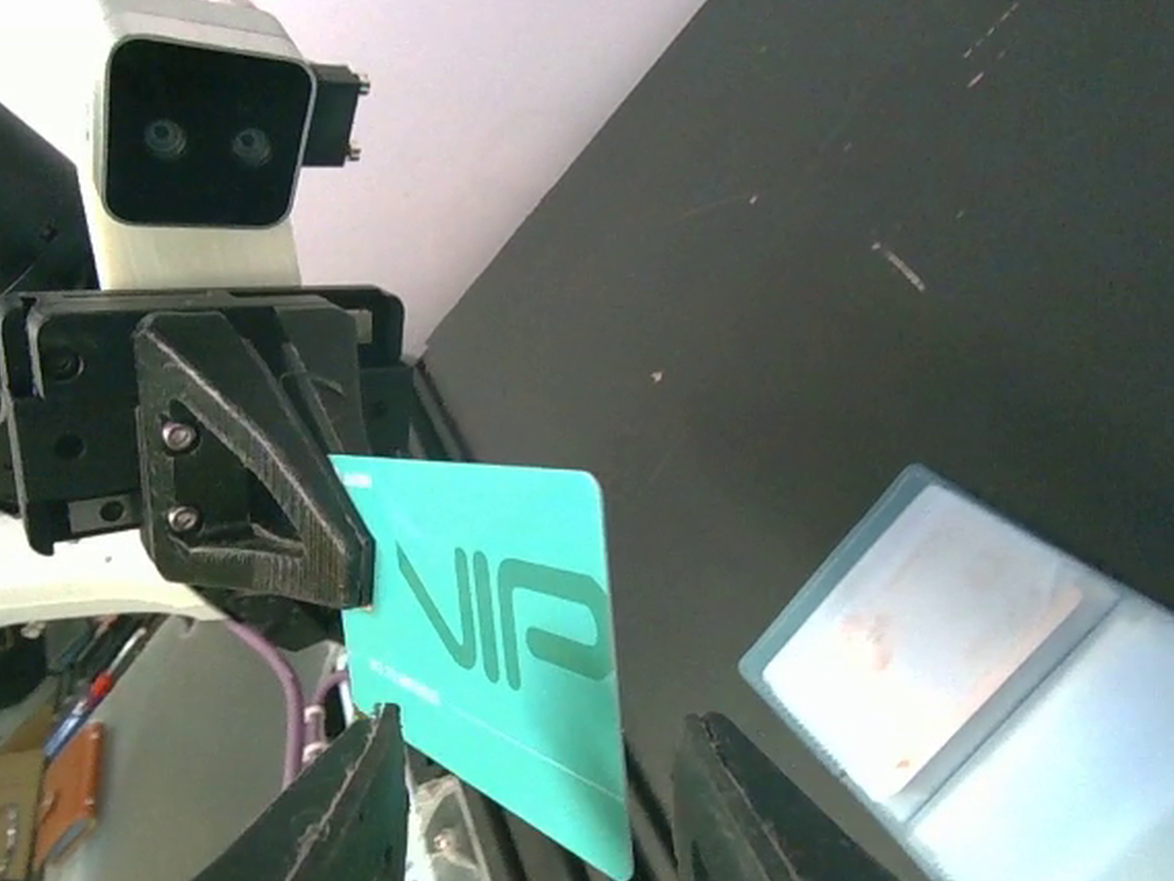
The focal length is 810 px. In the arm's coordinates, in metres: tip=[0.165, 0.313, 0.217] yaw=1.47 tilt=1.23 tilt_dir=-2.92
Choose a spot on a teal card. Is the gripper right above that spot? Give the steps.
Teal card: pixel (486, 627)
Going straight down, the gripper lands at: (624, 787)
Error right in the image ≈ -0.019 m
Error up in the image ≈ 0.027 m
Image right, in the arm's axes = (cos(yaw), sin(yaw)) = (cos(1.47), sin(1.47)) = (0.101, 0.995)
Image up, in the arm's axes = (-sin(yaw), cos(yaw)) = (-0.995, 0.101)
Move = error right × image right + error up × image up = -0.019 × (0.101, 0.995) + 0.027 × (-0.995, 0.101) = (-0.029, -0.016) m
Goal = tip + move = (0.165, 0.313) + (-0.029, -0.016) = (0.136, 0.297) m
Length of the move = √((-0.029)² + (-0.016)²) = 0.033 m
Lined up (within 0.02 m)? 0.033 ≥ 0.02, so no
